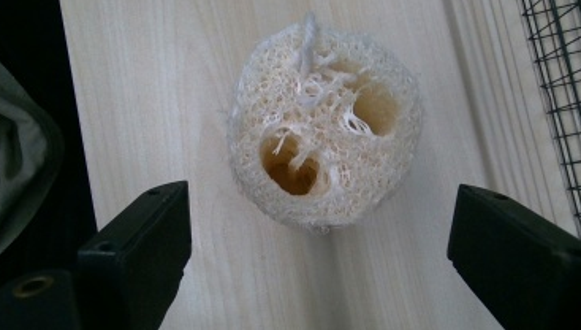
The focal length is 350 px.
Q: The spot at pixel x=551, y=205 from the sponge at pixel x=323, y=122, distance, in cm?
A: 14.6 centimetres
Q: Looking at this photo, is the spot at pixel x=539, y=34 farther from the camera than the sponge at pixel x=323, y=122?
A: yes
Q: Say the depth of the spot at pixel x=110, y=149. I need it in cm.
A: 18.6 centimetres
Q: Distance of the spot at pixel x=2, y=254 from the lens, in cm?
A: 26.2 centimetres
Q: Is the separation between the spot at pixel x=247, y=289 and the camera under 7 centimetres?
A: no
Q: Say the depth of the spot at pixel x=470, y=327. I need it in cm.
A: 17.1 centimetres
